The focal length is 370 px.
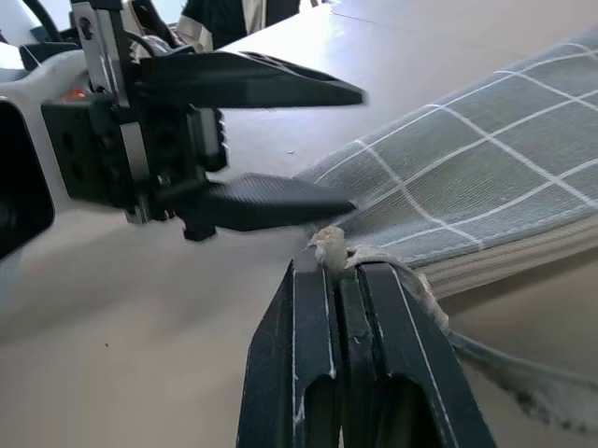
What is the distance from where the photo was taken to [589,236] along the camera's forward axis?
111mm

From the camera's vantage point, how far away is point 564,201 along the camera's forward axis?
117mm

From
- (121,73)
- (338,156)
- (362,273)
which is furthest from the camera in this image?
(338,156)

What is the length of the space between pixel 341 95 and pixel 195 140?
0.192 feet

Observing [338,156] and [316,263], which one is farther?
[338,156]

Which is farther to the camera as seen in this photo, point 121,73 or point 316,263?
point 121,73

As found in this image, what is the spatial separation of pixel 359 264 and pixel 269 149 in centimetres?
18.0

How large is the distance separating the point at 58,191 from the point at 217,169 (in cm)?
5.8

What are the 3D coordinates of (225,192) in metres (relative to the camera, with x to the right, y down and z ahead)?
(-0.026, -0.012, 0.139)

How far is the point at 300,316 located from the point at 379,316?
0.046 feet

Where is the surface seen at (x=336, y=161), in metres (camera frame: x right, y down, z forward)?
(0.020, -0.029, 0.172)

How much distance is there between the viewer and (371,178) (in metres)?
0.16

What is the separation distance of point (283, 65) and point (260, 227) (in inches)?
2.20

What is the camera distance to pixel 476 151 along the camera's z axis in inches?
6.00

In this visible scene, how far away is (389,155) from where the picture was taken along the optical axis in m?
0.16

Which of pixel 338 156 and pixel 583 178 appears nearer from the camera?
pixel 583 178

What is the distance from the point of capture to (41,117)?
122mm

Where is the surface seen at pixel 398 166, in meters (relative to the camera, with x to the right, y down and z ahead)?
(0.044, -0.025, 0.156)

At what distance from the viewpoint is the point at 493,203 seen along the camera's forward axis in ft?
0.41

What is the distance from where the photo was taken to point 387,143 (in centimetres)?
17.0

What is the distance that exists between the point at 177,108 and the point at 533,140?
13.8 centimetres

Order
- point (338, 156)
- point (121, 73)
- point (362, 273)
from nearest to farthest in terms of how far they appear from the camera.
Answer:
point (362, 273)
point (121, 73)
point (338, 156)

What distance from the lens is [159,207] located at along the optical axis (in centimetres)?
13.7
